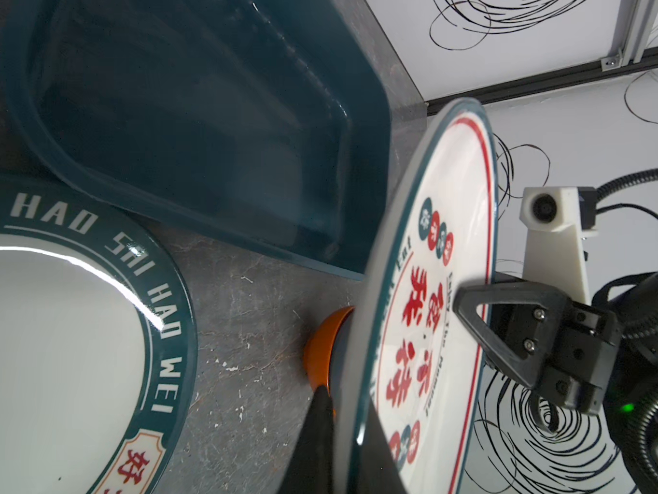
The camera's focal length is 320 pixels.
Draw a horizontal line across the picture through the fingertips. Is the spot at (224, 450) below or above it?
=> below
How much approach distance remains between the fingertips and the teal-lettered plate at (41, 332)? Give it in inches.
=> approx. 2.6 inches
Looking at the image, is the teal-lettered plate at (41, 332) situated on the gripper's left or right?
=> left
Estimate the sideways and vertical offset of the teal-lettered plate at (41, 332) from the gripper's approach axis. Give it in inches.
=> left: 6.2 inches, down: 1.6 inches
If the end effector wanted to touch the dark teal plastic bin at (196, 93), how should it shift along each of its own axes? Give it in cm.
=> left: 11.6 centimetres, up: 5.2 centimetres, forward: 21.6 centimetres
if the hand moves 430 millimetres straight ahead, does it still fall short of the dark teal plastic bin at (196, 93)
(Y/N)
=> N
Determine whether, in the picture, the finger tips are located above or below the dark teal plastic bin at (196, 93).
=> below
